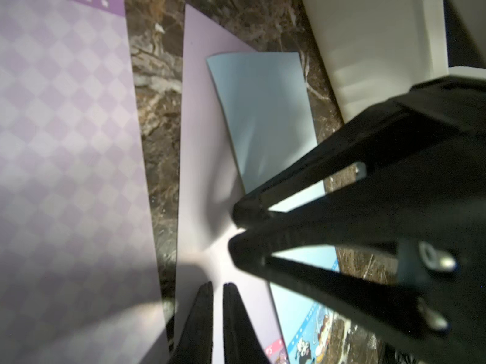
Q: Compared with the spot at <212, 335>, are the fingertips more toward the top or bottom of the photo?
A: The fingertips are nearer the top of the photo than the spot at <212, 335>.
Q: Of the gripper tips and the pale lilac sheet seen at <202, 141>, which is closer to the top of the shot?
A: The pale lilac sheet seen at <202, 141> is nearer the top of the shot than the gripper tips.
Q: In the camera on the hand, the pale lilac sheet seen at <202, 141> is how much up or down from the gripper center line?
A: That's 0.057 m up, gripper frame.
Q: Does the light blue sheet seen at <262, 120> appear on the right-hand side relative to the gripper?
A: yes
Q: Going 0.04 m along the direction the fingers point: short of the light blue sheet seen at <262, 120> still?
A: yes
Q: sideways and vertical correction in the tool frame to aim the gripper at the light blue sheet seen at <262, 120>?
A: Go 0.031 m right and 0.059 m up.
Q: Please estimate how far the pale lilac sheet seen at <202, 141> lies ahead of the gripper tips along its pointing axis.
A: 0.034 m along the approach axis.
